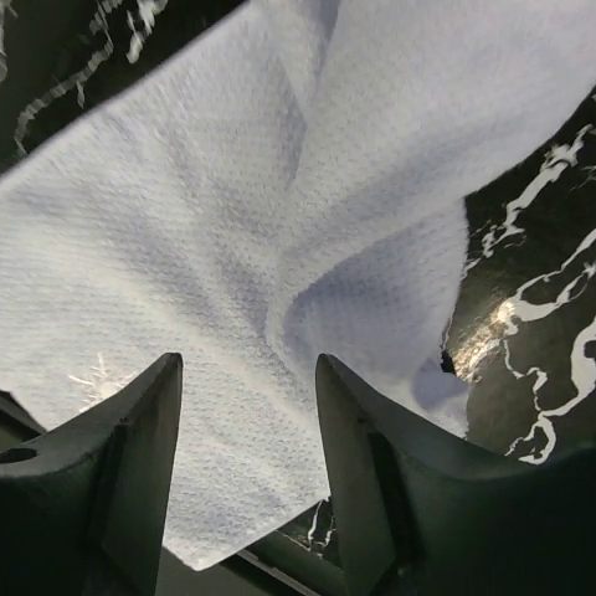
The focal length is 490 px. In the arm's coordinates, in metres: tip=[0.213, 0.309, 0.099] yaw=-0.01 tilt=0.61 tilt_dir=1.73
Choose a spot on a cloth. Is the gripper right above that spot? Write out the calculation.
Cloth: at (252, 216)
Going straight down, the gripper lands at: (269, 298)
Offset right in the image ≈ -0.009 m
Offset up in the image ≈ 0.037 m
Image right, in the arm's axes = (cos(yaw), sin(yaw)) = (cos(-0.01), sin(-0.01)) = (1.000, -0.010)
Image up, in the arm's axes = (-sin(yaw), cos(yaw)) = (0.010, 1.000)
Move = offset right × image right + offset up × image up = -0.009 × (1.000, -0.010) + 0.037 × (0.010, 1.000) = (-0.009, 0.037) m
New position = tip + move = (0.213, 0.309) + (-0.009, 0.037) = (0.204, 0.346) m
Length of the move = √((-0.009)² + 0.037²) = 0.038 m
Lined up (within 0.02 m)? 0.038 ≥ 0.02, so no
